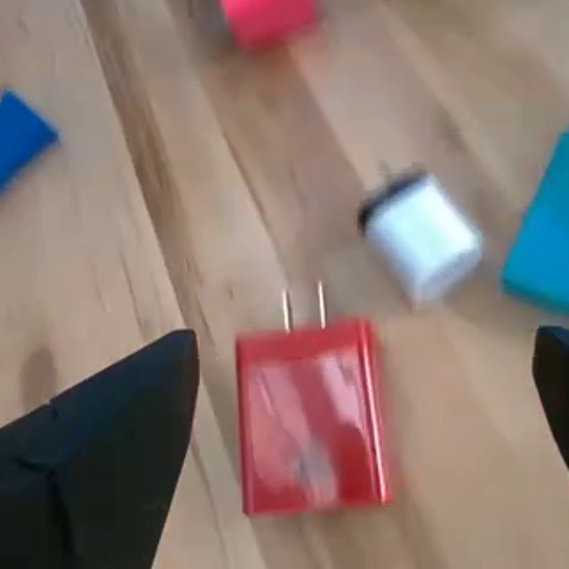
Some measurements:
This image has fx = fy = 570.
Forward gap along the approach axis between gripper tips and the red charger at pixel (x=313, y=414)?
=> 5.0 cm
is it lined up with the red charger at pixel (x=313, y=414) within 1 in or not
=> No
